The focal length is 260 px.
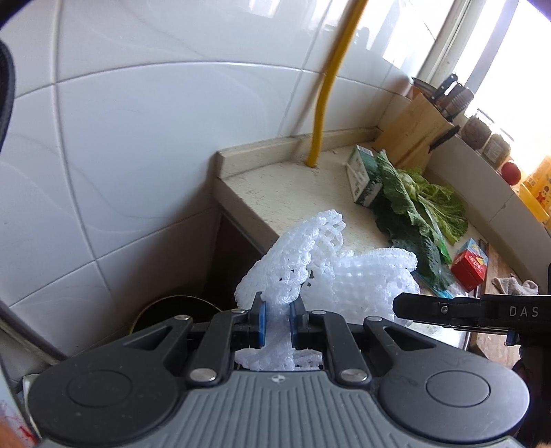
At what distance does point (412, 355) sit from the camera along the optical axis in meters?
0.064

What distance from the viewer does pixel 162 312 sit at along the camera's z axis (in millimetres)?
504

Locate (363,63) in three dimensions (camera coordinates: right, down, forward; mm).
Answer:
(175, -351, 415)

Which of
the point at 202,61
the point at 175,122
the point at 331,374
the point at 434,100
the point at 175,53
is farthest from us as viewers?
the point at 434,100

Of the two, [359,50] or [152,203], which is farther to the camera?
[359,50]

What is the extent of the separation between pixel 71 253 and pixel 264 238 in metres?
0.272

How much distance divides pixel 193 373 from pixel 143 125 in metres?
0.261

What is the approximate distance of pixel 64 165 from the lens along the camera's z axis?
18.3 centimetres

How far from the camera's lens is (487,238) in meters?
0.563

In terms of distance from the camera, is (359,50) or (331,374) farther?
(359,50)

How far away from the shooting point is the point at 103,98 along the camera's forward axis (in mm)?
172

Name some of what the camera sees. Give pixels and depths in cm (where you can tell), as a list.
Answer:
- yellow pipe [327, 90]: 38.0 cm
- white foam fruit net [299, 255]
- green carton [363, 175]: 42.4 cm
- counter [303, 192]: 41.3 cm
- dark round bin [172, 310]
- white tiled wall [137, 137]: 23.5 cm

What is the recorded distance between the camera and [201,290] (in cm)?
62.2

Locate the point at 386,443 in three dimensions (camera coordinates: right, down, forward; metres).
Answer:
(0.022, 0.042, 0.036)

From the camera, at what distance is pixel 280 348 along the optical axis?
0.427 feet

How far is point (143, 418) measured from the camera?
0.132 ft

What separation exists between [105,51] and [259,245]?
0.319 metres

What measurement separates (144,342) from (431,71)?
927 millimetres
